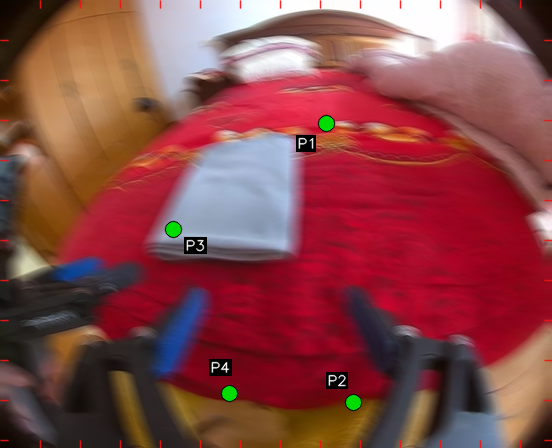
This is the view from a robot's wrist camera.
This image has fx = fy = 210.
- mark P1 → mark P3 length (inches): 16
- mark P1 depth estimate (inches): 17
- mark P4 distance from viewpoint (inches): 5
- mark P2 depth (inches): 5
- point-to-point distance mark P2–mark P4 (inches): 4
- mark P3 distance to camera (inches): 8
